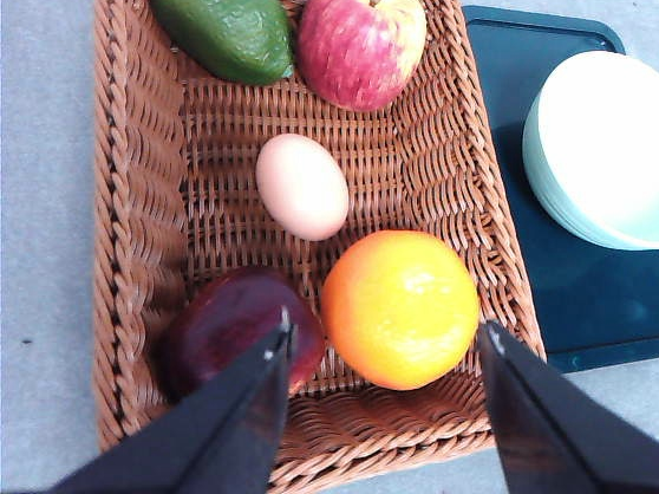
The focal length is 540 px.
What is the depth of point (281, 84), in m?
0.329
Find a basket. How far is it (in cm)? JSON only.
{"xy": [142, 162], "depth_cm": 24.6}
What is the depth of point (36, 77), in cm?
29.1
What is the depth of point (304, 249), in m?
0.300
